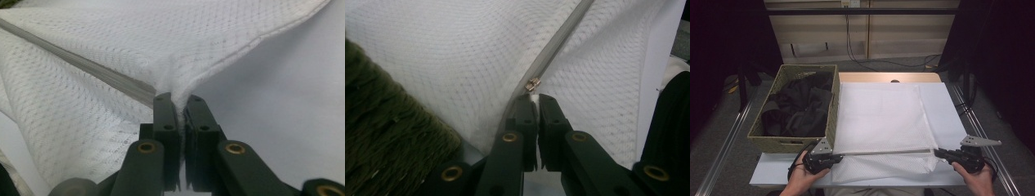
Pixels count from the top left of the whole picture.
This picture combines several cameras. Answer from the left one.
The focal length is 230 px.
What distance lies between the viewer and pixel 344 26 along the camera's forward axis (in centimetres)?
21.4

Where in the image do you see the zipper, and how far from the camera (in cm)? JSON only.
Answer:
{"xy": [68, 56], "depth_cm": 21.1}

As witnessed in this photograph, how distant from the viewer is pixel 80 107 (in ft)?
0.601

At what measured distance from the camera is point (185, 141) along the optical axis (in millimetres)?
89

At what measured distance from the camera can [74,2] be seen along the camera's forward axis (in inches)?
13.13

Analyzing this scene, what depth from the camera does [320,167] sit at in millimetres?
153

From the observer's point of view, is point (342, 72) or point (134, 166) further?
point (342, 72)

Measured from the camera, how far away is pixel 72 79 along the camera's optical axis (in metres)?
0.203

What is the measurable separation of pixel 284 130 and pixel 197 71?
3.46 inches

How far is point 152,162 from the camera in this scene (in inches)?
2.52

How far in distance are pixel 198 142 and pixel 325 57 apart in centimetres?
17.9

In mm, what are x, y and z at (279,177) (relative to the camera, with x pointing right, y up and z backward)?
(71, -53, -153)

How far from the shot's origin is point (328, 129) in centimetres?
16.6

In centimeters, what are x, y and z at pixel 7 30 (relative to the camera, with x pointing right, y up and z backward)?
(-20.7, 8.5, -26.7)

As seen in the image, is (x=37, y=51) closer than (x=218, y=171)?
No

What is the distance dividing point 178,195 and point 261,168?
0.343ft

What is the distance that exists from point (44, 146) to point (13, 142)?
65 mm

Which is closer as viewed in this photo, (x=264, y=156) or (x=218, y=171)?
(x=218, y=171)
